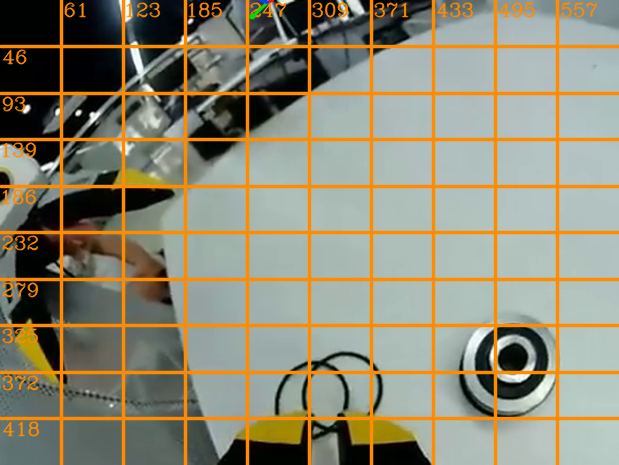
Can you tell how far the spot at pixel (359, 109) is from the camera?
368 millimetres
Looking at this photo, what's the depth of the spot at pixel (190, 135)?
3515 millimetres
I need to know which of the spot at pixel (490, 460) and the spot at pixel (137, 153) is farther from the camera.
the spot at pixel (137, 153)
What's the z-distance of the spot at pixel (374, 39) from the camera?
1706 millimetres
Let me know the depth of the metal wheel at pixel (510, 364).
83 millimetres
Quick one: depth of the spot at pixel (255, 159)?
422 millimetres
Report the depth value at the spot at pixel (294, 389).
143 millimetres
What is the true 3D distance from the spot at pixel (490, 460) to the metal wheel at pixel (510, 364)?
42 millimetres
